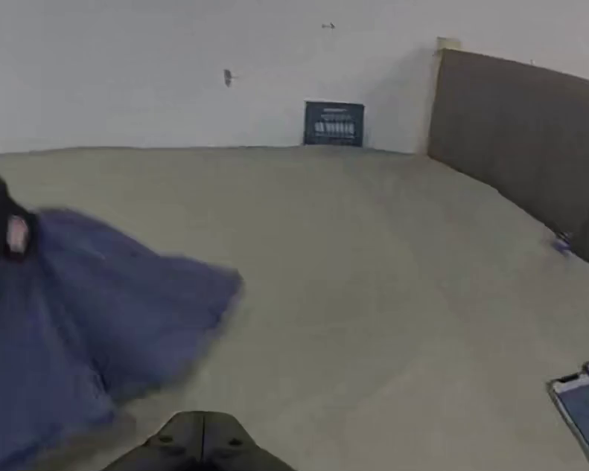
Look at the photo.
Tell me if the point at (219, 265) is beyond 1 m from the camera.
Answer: no
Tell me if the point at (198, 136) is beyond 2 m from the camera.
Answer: no
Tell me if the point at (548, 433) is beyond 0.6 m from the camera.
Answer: no
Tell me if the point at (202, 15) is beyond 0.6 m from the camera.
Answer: yes
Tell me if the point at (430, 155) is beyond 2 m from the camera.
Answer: no
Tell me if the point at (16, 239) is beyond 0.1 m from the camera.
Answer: yes
